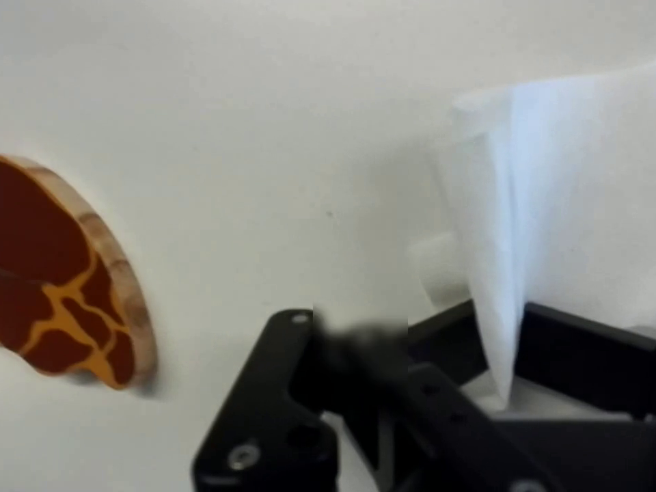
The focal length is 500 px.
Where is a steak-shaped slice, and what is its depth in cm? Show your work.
Position in the image: (52, 303)
Edge pixels: (58, 175), (58, 374)
Apparent size = 374 - 175 = 199 px
Physical size: about 6.6 cm
Depth = focal length * physical size / apparent size = 500 * 6.6 / 199 = 16.6 cm
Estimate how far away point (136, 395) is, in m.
0.171
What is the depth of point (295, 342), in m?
0.120
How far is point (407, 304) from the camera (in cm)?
15.5
